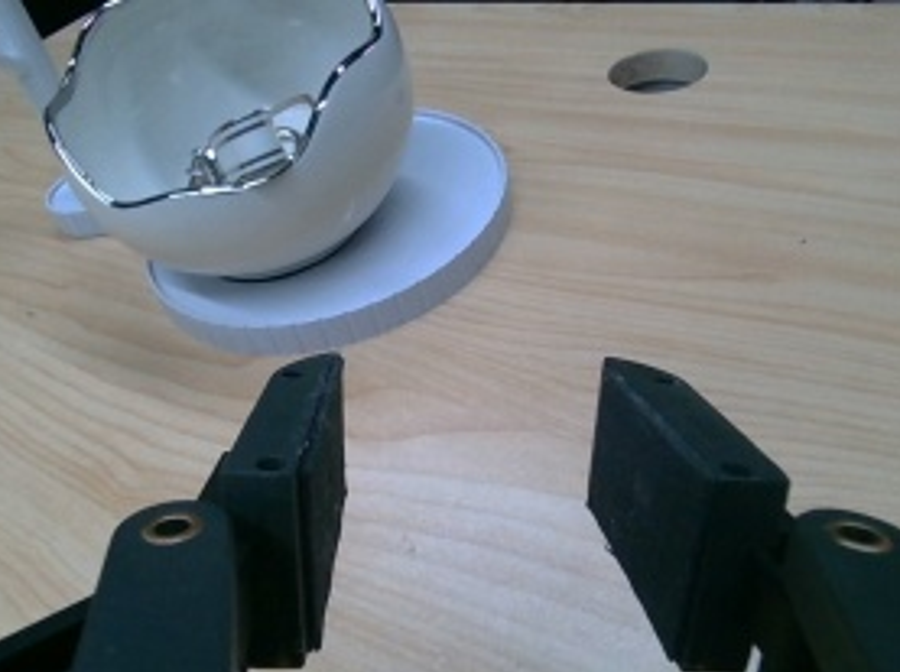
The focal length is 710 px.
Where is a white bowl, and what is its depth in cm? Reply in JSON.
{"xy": [229, 115], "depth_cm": 32.8}
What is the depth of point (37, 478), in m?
0.260
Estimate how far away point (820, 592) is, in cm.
6.3
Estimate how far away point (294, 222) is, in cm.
24.7
